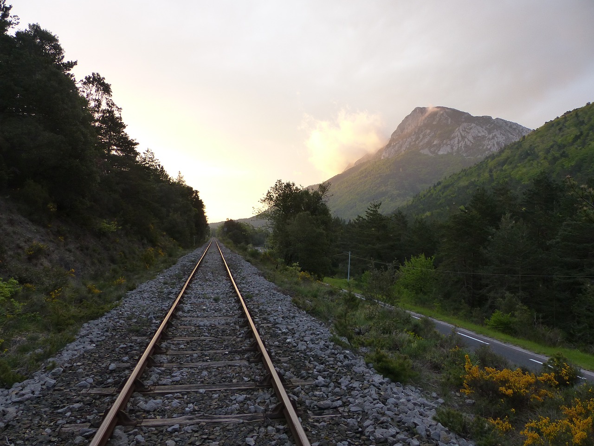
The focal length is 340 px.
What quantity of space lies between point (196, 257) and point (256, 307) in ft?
72.4

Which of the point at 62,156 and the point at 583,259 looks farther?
the point at 583,259

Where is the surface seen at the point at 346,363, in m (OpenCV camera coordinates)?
(0.82, 2.30, 5.52)

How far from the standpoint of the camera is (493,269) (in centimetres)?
3322

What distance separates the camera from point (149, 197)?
94.5 feet

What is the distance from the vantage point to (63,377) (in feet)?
15.4

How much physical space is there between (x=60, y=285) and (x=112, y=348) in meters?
6.06

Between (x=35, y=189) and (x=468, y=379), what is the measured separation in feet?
54.1

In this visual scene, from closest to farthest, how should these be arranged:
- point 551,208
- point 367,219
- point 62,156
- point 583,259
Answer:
point 62,156 → point 583,259 → point 551,208 → point 367,219

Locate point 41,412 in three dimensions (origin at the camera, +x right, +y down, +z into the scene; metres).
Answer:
(-2.86, 2.12, 3.77)

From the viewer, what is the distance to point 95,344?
6195 millimetres

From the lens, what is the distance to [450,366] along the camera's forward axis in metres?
6.19

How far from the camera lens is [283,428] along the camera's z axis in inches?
139

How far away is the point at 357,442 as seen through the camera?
340 centimetres

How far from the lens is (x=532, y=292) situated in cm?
3150

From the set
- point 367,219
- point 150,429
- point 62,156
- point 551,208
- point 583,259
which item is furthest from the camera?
point 367,219

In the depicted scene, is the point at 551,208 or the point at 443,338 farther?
the point at 551,208

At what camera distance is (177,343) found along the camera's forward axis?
20.9 ft

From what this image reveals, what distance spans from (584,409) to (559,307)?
1321 inches

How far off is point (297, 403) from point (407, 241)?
5561 centimetres

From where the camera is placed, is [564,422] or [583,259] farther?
[583,259]

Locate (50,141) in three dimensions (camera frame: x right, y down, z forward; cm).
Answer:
(-1010, -336, 1383)

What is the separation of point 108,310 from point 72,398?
5.07 metres
